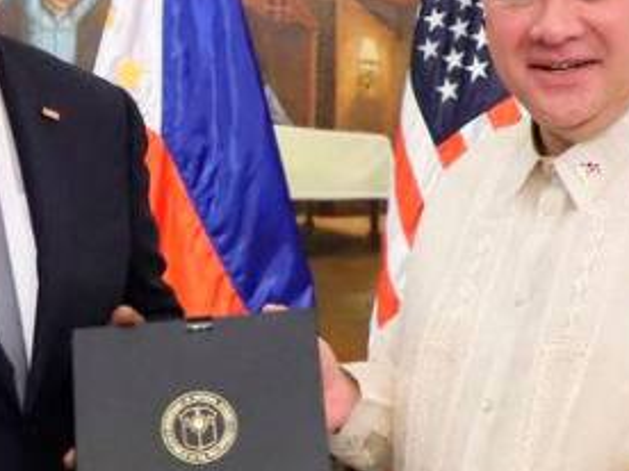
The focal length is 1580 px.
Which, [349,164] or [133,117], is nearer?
[133,117]

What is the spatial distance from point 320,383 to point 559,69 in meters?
0.48

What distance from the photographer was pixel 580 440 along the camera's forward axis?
1.86 metres

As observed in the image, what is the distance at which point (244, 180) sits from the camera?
3983 millimetres

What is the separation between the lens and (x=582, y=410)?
1864 mm

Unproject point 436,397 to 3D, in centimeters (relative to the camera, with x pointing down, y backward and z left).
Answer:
(20, -204, -15)

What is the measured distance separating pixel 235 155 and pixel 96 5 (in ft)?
2.00

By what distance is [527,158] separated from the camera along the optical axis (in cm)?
213

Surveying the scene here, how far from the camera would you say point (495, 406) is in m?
1.94

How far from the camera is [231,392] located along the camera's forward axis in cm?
191

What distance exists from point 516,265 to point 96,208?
0.54 meters

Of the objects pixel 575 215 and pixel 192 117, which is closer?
pixel 575 215

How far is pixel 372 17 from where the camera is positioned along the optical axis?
14.2ft

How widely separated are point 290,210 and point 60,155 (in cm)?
198

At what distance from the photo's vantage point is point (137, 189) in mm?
2214

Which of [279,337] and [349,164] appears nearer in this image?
[279,337]

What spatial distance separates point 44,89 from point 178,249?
5.97ft

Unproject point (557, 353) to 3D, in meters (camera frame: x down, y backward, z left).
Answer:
(0.14, -1.89, -0.28)

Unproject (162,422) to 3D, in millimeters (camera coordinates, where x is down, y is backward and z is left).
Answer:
(222, -1879, 180)

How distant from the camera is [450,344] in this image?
2.05m

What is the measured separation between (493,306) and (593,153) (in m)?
0.23
